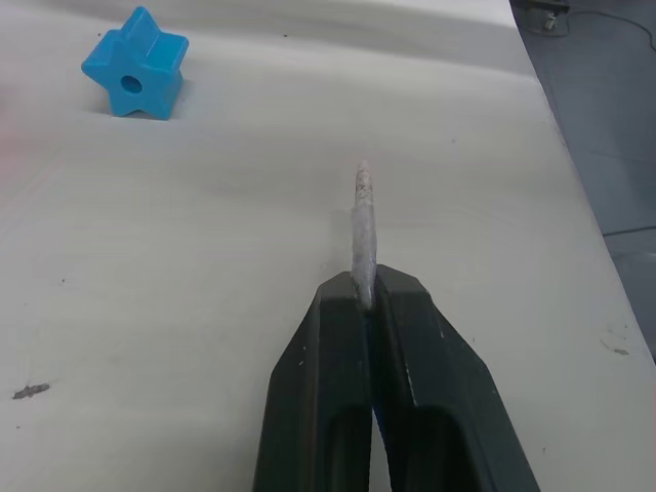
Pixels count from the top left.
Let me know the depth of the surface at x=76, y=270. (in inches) 4.5 in
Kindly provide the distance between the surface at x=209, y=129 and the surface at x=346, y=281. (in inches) 4.1 in
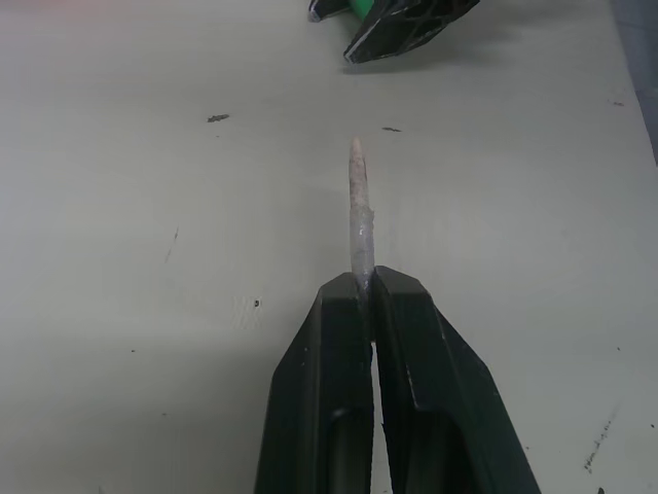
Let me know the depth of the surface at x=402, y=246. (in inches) 4.9 in
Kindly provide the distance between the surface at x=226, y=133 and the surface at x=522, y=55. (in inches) 5.0 in
